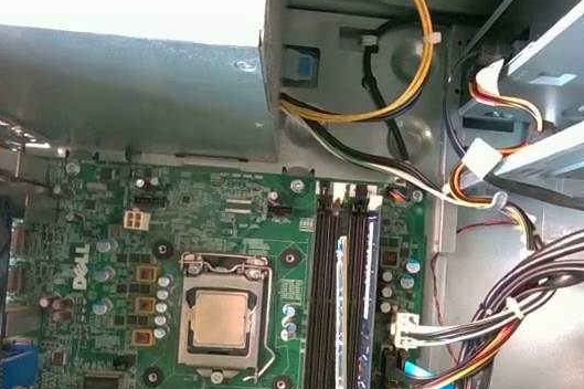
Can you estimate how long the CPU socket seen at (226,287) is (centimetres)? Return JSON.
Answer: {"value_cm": 7.2}
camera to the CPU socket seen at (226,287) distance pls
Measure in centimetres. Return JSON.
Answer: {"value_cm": 25.5}
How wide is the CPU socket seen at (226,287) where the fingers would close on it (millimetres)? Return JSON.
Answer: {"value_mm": 50}
